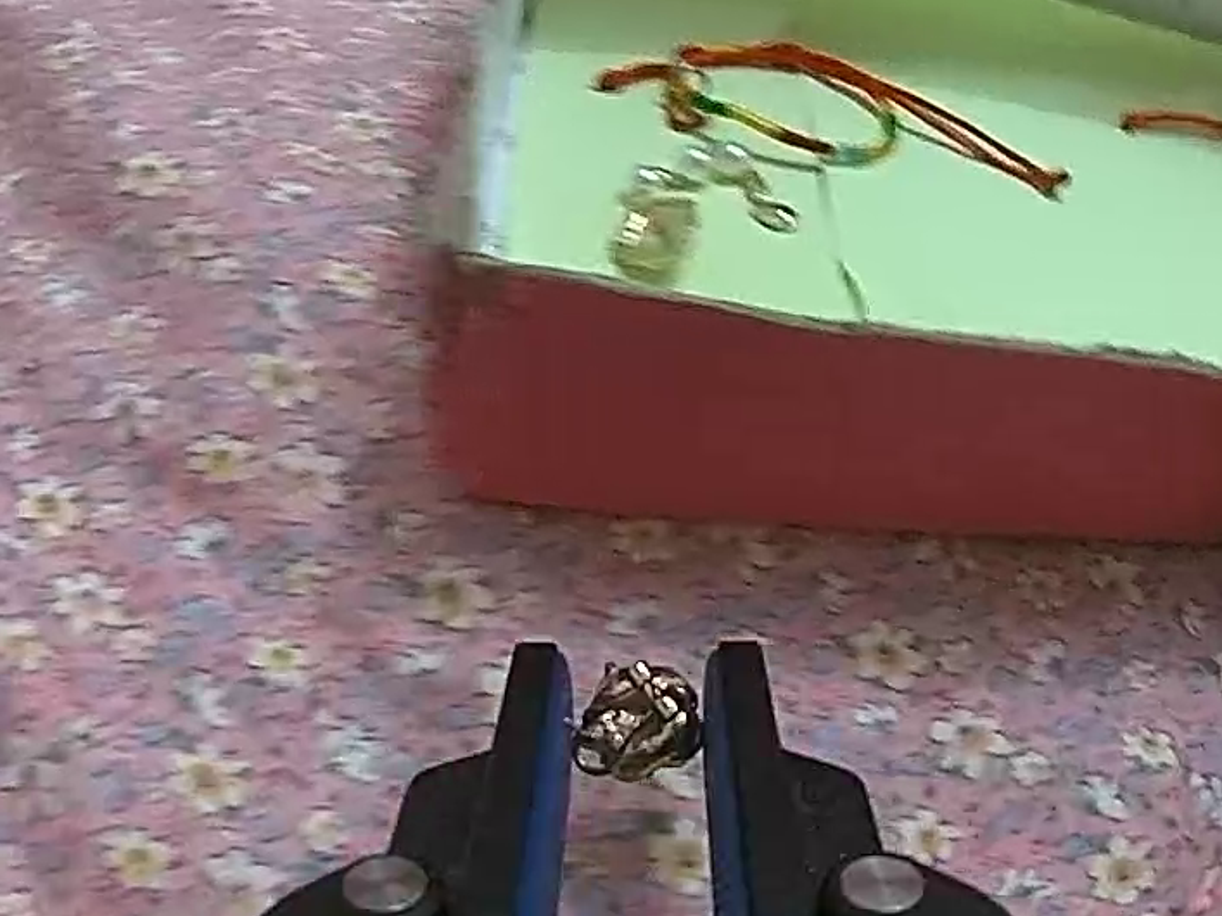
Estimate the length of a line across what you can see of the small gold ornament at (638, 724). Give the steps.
True size ~ 1.5 cm
Edges: (638, 661), (638, 780)
Size in the image = 780 - 661 = 119 px
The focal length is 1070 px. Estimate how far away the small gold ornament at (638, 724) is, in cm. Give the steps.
Distance = focal length * true size / size in the image = 1070 * 1.5 / 119 = 13.5 cm
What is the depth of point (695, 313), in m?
0.128
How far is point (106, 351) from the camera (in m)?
0.170
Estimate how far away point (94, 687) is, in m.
0.136
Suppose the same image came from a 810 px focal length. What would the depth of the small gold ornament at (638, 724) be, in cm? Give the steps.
Distance = focal length * true size / size in the image = 810 * 1.5 / 119 = 10.2 cm
